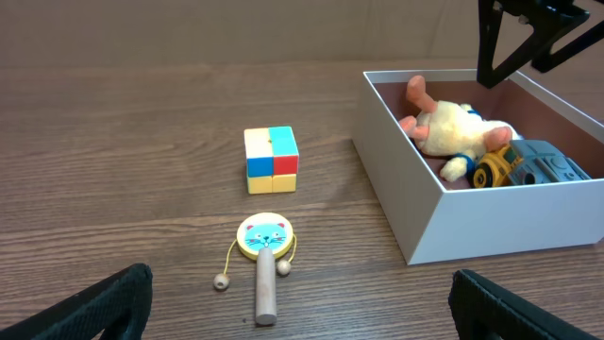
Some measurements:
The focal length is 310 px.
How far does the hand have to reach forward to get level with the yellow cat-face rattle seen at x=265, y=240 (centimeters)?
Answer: Approximately 14.2 centimeters.
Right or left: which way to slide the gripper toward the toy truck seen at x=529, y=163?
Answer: Right.
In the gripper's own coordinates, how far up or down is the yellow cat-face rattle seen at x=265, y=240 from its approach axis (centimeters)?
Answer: 9.9 centimeters down.
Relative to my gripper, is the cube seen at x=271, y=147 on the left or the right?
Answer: Left.
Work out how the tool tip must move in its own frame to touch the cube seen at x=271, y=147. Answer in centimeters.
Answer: 3.0 centimeters left, 3.8 centimeters down, 20.7 centimeters forward.
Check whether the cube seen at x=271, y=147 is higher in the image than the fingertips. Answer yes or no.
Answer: Yes.
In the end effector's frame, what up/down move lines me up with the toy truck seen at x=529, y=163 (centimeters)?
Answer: 4.1 centimeters down.
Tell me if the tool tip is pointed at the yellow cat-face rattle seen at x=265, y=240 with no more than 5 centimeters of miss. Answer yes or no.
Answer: No.
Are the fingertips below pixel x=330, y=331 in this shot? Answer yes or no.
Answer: No.
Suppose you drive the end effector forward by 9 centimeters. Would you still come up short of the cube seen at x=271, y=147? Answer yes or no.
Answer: Yes.
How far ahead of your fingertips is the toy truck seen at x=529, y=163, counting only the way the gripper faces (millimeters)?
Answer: Approximately 177 millimeters.
